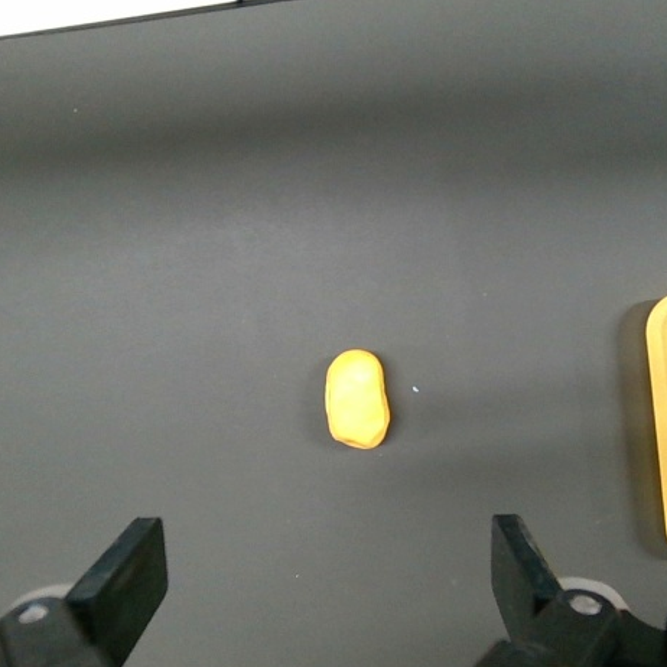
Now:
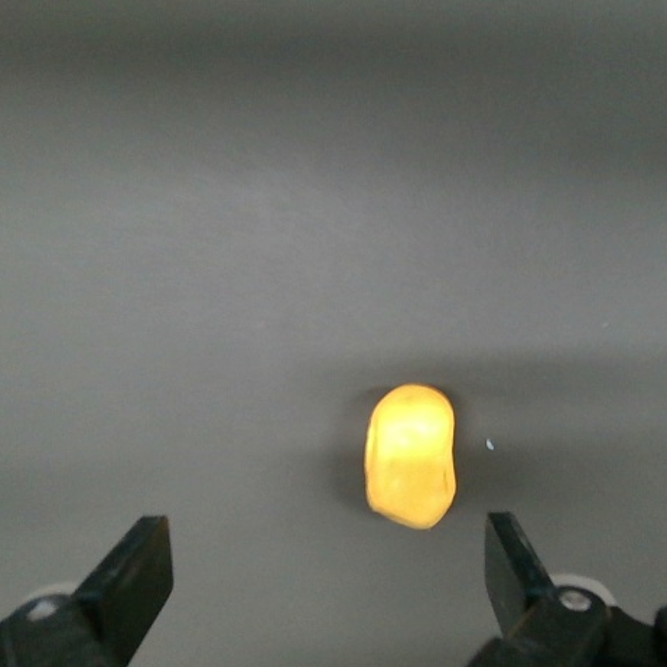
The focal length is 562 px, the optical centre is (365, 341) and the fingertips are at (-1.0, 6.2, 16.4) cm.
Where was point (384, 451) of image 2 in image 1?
[336, 396]
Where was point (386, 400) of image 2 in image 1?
[335, 362]
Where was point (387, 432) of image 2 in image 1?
[337, 382]
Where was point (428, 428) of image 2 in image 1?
[363, 375]
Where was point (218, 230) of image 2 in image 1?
[207, 259]
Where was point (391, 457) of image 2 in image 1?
[341, 399]
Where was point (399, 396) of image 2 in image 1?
[343, 357]
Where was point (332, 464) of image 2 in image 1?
[304, 413]
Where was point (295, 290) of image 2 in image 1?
[265, 295]
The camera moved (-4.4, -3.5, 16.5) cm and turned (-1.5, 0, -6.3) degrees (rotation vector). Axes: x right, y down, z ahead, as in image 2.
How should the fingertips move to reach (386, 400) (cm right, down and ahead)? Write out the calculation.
Same point in image 1: (335, 362)
Lens distortion: small
Corrected for the turn = (335, 362) rotated by (1.5, 0, 6.3) degrees = (334, 344)
Shift in y = 344 - 400 = -56 px
Pixels from centre = 344 - 341 = 3 px
Depth = (focal length * move down - pixels from centre * move ahead) / shift = (562 * (-3.5) - 3 * 16.5) / (-56) = (-1967 - 49.5) / (-56) = -2016.5 / (-56) = 36.0 cm
Right of the camera = (x - centre x) * depth / focal length = (386 - 365) * 36.0 / 562 = 1.3 cm
Down from the camera = (y - centre y) * depth / focal length = (400 - 341) * 36.0 / 562 = 3.8 cm
Offset = (right, down, depth) - fingertips = (1.3, 3.8, 36.0) - (-1.0, 6.2, 16.4) = (2.3, -2.4, 19.6) cm
Between the fingers? no
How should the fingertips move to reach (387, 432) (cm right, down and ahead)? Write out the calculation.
Same point in image 1: (337, 382)
Lens distortion: small
Corrected for the turn = (337, 382) rotated by (1.5, 0, 6.3) degrees = (334, 364)
Shift in y = 364 - 432 = -68 px
Pixels from centre = 364 - 341 = 23 px
Depth = (focal length * move down - pixels from centre * move ahead) / shift = (562 * (-3.5) - 23 * 16.5) / (-68) = (-1967 - 379.5) / (-68) = -2346.5 / (-68) = 34.5 cm
Right of the camera = (x - centre x) * depth / focal length = (387 - 365) * 34.5 / 562 = 1.4 cm
Down from the camera = (y - centre y) * depth / focal length = (432 - 341) * 34.5 / 562 = 5.6 cm
Offset = (right, down, depth) - fingertips = (1.4, 5.6, 34.5) - (-1.0, 6.2, 16.4) = (2.4, -0.6, 18.1) cm
Between the fingers? no
